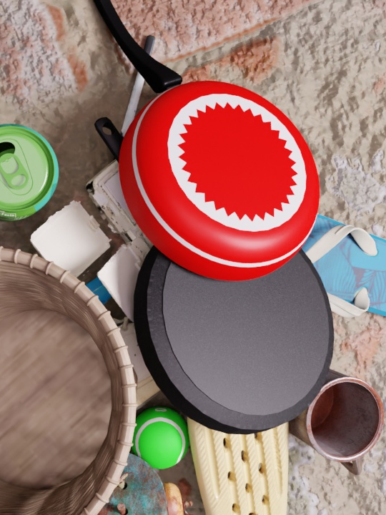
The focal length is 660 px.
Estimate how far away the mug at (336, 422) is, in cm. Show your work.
Opposite edges: (288, 424), (361, 467)
True size across the line of sight ≈ 9.4 cm
Apparent size = √((361 − 288)² + (467 − 424)²) = 85 px
Depth = focal length × true size / apparent size = 660 × 9.4 / 85 = 73.0 cm
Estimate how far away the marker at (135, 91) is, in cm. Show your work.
Opposite edges: (151, 34), (125, 132)
True size across the line of sight ≈ 11.1 cm
Apparent size = √((151 − 125)² + (132 − 34)²) = 101 px
Depth = focal length × true size / apparent size = 660 × 11.1 / 101 = 72.5 cm
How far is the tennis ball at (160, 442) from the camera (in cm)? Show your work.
Opposite edges: (160, 406), (160, 469)
True size across the line of sight ≈ 6.8 cm
Apparent size = 469 − 406 = 63 px
Depth = focal length × true size / apparent size = 660 × 6.8 / 63 = 71.2 cm
